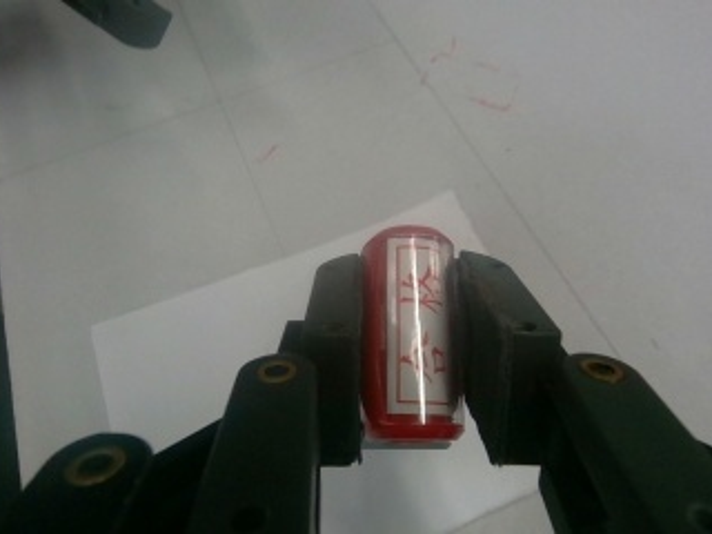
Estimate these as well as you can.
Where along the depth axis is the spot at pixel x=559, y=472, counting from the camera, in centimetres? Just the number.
6.9
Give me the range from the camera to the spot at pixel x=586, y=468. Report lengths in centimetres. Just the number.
6.1
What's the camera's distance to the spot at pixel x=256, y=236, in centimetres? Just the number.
19.3
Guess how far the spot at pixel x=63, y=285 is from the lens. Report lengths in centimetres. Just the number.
18.8
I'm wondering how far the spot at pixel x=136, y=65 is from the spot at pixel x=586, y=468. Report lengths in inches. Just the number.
10.2
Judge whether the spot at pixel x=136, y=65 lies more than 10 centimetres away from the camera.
yes
